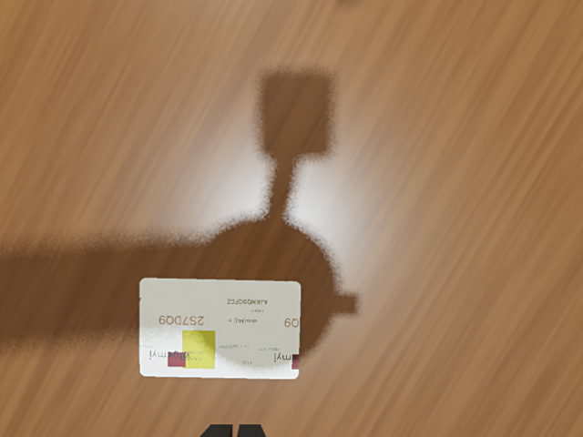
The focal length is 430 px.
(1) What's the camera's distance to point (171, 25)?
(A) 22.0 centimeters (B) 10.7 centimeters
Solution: A
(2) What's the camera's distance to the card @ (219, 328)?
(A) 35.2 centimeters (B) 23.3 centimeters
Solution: B
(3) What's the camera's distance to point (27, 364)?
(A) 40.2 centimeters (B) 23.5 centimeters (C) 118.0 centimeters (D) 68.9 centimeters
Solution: B
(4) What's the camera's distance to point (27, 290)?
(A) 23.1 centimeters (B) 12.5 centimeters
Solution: A
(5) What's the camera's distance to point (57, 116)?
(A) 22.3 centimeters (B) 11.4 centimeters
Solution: A
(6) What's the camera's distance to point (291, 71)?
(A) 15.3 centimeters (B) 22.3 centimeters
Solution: B
